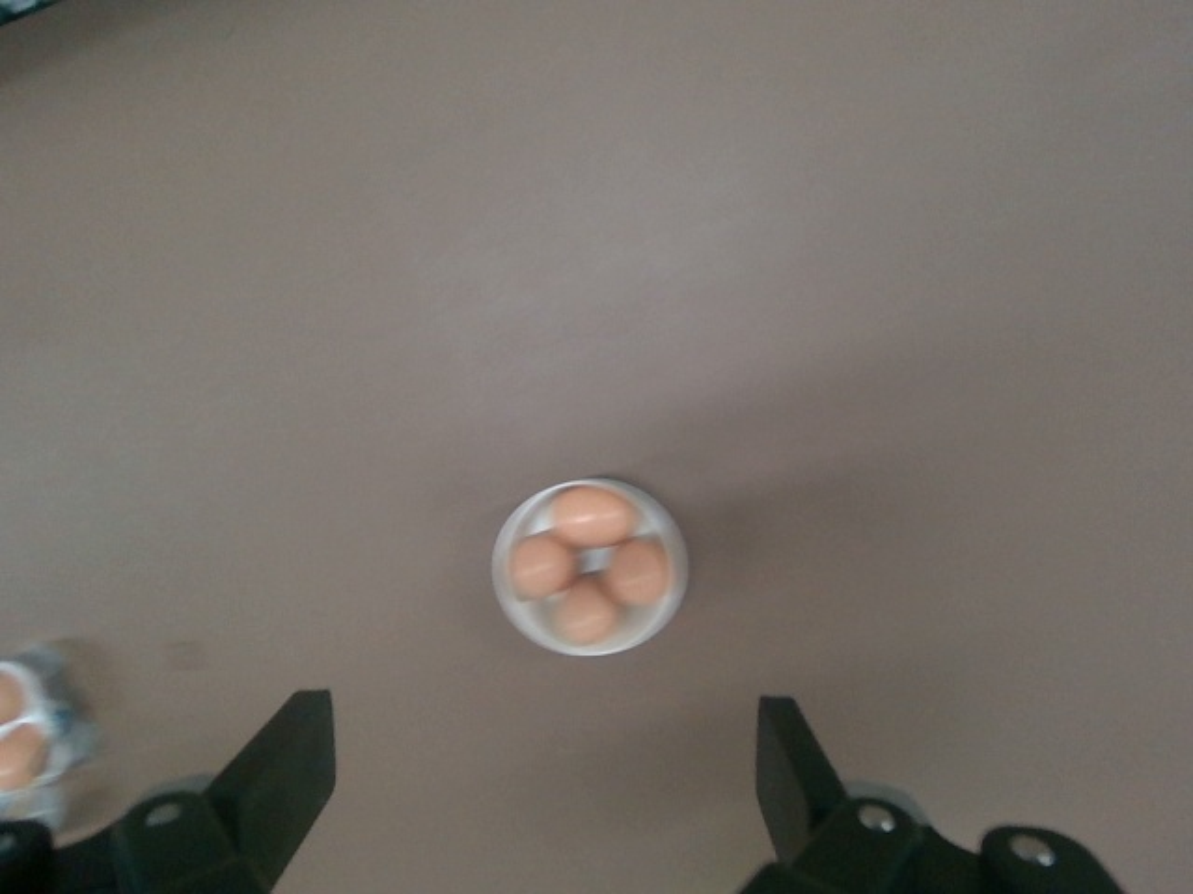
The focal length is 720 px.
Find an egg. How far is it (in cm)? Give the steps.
Location: (589, 516)
Opposite edges: (553, 520), (636, 511)
Size in the image = √((636 − 553)² + (520 − 511)²) = 83 px
True size ≈ 5.5 cm
Distance = focal length × true size ÷ size in the image = 720 × 5.5 ÷ 83 = 47.7 cm
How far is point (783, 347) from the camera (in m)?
0.485
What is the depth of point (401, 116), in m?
0.481
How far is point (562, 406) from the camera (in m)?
0.503
